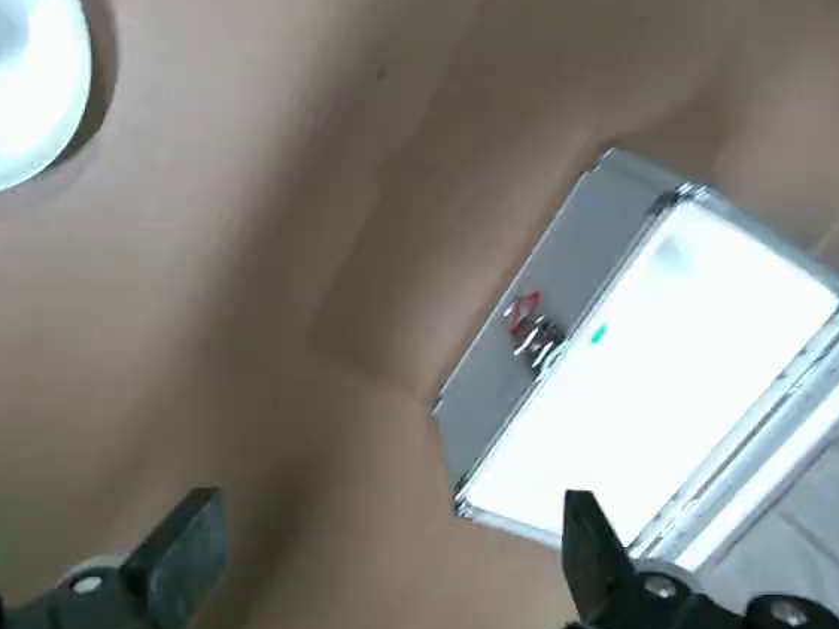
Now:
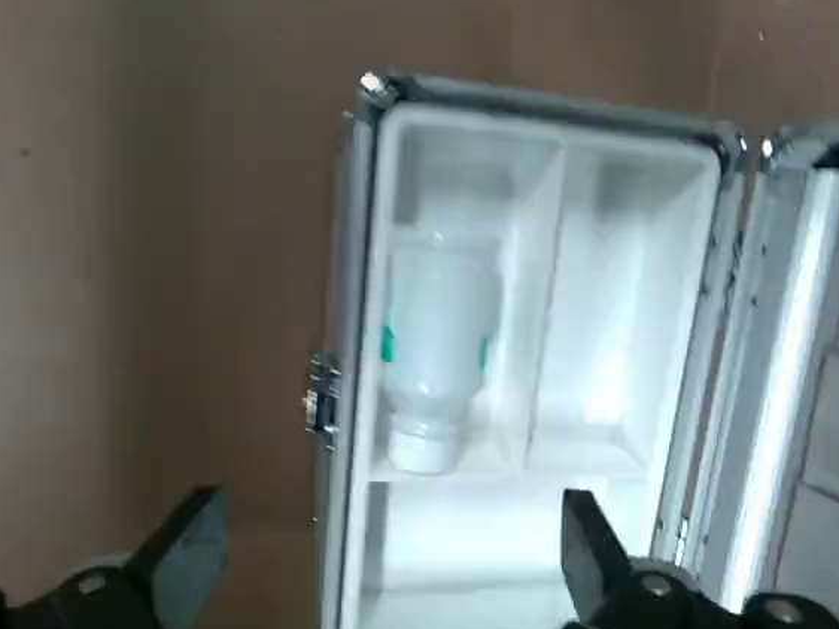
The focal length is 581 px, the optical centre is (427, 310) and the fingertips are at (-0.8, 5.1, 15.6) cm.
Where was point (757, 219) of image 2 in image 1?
[838, 352]
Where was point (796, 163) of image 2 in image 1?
out of view
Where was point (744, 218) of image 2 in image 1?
[831, 346]
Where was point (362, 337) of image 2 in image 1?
[585, 319]
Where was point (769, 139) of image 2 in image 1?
out of view
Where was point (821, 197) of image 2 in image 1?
out of view
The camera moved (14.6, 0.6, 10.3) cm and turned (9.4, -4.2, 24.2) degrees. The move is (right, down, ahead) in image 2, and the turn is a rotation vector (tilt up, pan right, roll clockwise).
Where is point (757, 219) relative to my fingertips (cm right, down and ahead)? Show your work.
In image 1: (838, 352)
Lens distortion: small
Without the rotation = (838, 352) rotated by (-9.4, 4.2, -24.2) degrees = (905, 258)
Parallax in x = 905 − 757 = 148 px
Pixels from centre = 905 − 427 = 478 px
Depth = (focal length × move right − pixels from centre × move ahead) / parallax = (581 × 14.6 − 478 × 10.3) / 148 = (8482.6 − 4923.4) / 148 = 3559.2 / 148 = 24.0 cm
Right of the camera ≈ 13.8 cm
Down from the camera ≈ -3.8 cm
Offset = (right, down, depth) − fingertips = (13.8, -3.8, 24.0) − (-0.8, 5.1, 15.6) = (14.6, -8.9, 8.4) cm
Between the fingers? no
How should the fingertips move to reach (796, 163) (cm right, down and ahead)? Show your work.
In image 1: out of view, so can't triangulate
Depth ≈ 23.4 cm
Right of the camera ≈ 15.1 cm
Down from the camera ≈ -6.0 cm
Offset = (right, down, depth) − fingertips = (15.1, -6.0, 23.4) − (-0.8, 5.1, 15.6) = (15.9, -11.1, 7.8) cm
Between the fingers? no
